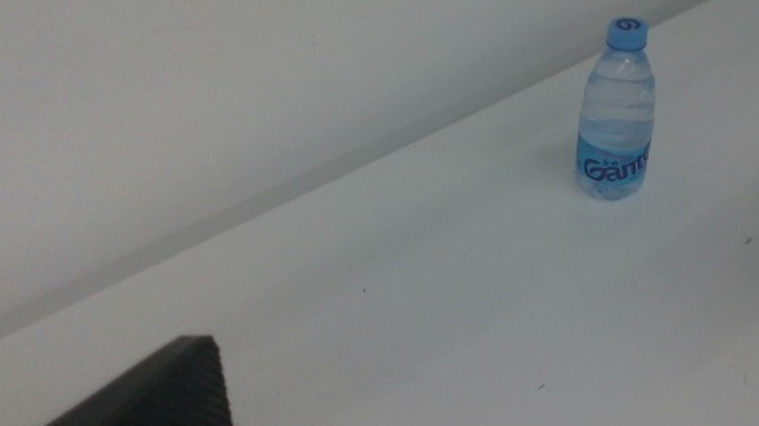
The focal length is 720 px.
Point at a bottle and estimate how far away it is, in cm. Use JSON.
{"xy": [617, 117], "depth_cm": 59.5}
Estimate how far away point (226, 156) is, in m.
0.642
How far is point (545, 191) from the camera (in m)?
0.650
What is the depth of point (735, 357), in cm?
51.5
